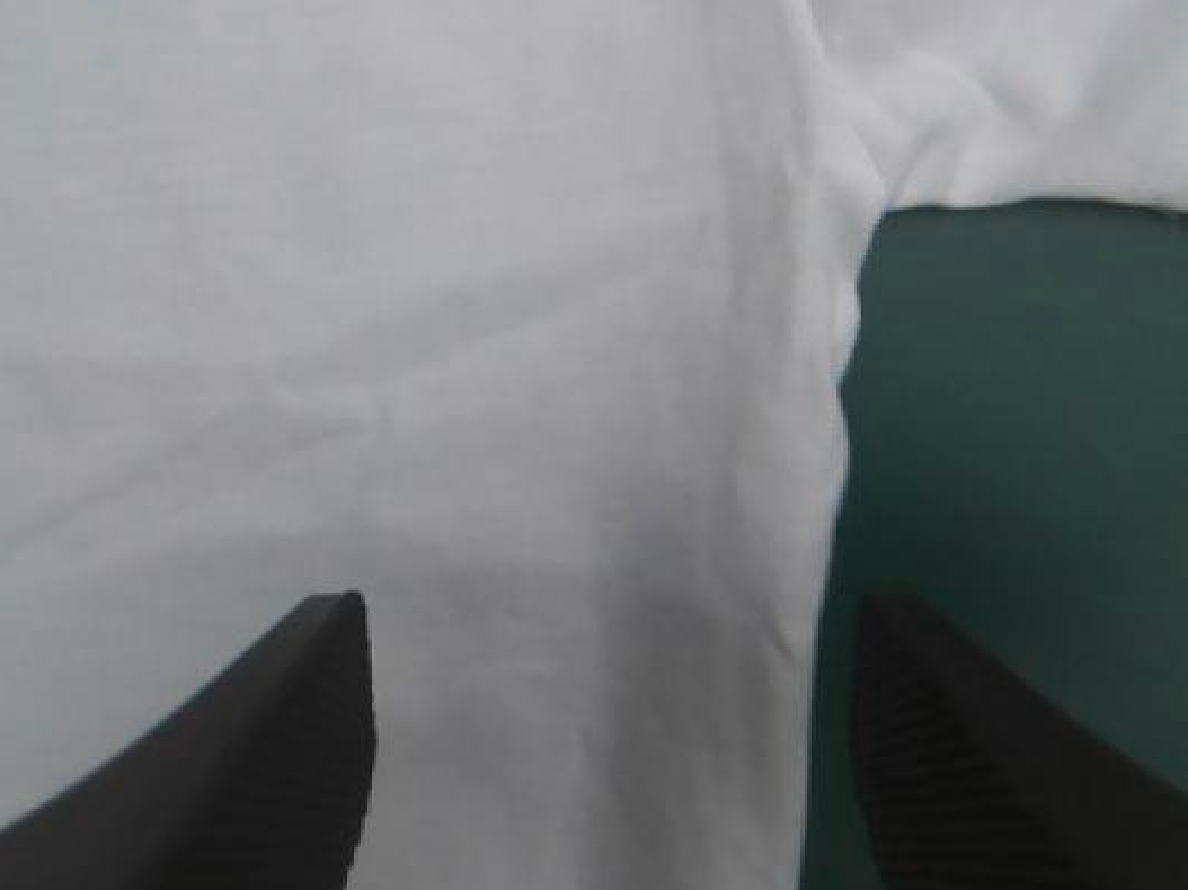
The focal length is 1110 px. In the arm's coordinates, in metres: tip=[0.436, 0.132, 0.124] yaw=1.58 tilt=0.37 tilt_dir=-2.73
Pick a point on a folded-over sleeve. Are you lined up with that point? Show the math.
Folded-over sleeve: at (1031, 43)
Spot straight below the gripper: (638, 596)
Error right in the image ≈ 0.052 m
Error up in the image ≈ 0.079 m
Image right, in the arm's axes = (cos(yaw), sin(yaw)) = (cos(1.58), sin(1.58)) = (-0.009, 1.000)
Image up, in the arm's axes = (-sin(yaw), cos(yaw)) = (-1.000, -0.009)
Move = error right * image right + error up * image up = 0.052 * (-0.009, 1.000) + 0.079 * (-1.000, -0.009) = (-0.079, 0.051) m
Target = tip + move = (0.436, 0.132) + (-0.079, 0.051) = (0.357, 0.183) m
Length of the move = sqrt((-0.079)^2 + 0.051^2) = 0.094 m
Lined up (within 0.02 m)? 0.094 >= 0.02, so no
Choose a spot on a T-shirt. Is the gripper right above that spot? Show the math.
T-shirt: at (280, 370)
Spot straight below the gripper: (638, 596)
Error right in the image ≈ -0.054 m
Error up in the image ≈ 0.031 m
Image right, in the arm's axes = (cos(yaw), sin(yaw)) = (cos(1.58), sin(1.58)) = (-0.009, 1.000)
Image up, in the arm's axes = (-sin(yaw), cos(yaw)) = (-1.000, -0.009)
Move = error right * image right + error up * image up = -0.054 * (-0.009, 1.000) + 0.031 * (-1.000, -0.009) = (-0.031, -0.054) m
Target = tip + move = (0.436, 0.132) + (-0.031, -0.054) = (0.405, 0.078) m
Length of the move = sqrt((-0.031)^2 + (-0.054)^2) = 0.062 m
Lined up (within 0.02 m)? 0.062 >= 0.02, so no
